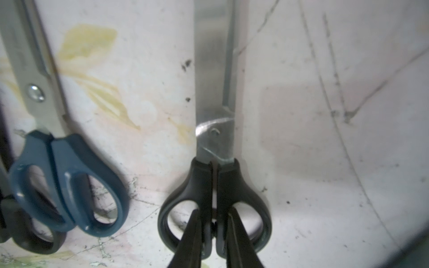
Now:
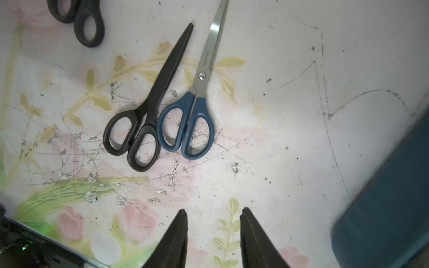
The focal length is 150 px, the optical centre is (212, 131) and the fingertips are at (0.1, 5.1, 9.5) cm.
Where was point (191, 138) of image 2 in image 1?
[95, 199]
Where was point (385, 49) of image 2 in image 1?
out of view
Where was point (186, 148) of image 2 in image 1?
[91, 220]
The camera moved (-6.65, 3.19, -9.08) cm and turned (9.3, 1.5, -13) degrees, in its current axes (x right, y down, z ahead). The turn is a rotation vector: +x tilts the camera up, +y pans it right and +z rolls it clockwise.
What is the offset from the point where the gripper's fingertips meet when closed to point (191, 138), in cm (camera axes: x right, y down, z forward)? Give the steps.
In image 1: (95, 199)
Lens distortion: small
Without the rotation = (95, 199) rotated by (-9.3, -1.5, 13) degrees = (62, 200)
Disparity in x = 62 − 191 = -129 px
Pixels from centre = 62 − 212 = -150 px
Depth = (focal length × move right − pixels from centre × move ahead) ÷ disparity = (150 × (-6.65) − (-150) × (-9.08)) ÷ (-129) = (-997.5 − 1362) ÷ (-129) = -2359.5 ÷ (-129) = 18.3 cm
Right of the camera = (x − centre x) × depth ÷ focal length = (191 − 212) × 18.3 ÷ 150 = -2.6 cm
Down from the camera = (y − centre y) × depth ÷ focal length = (138 − 131) × 18.3 ÷ 150 = 0.9 cm
Offset = (right, down, depth) − fingertips = (-2.6, 0.9, 18.3) − (0.1, 5.1, 9.5) = (-2.7, -4.2, 8.8) cm
Would closing now pinch that exact spot? no
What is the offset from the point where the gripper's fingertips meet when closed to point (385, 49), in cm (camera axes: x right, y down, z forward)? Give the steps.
In image 1: out of view, so can't triangulate
Depth by eye ≈ 13.6 cm
Right of the camera ≈ 15.7 cm
Down from the camera ≈ -6.9 cm
Offset = (right, down, depth) − fingertips = (15.7, -6.9, 13.6) − (0.1, 5.1, 9.5) = (15.6, -12.0, 4.1) cm
Would closing now pinch that exact spot? no
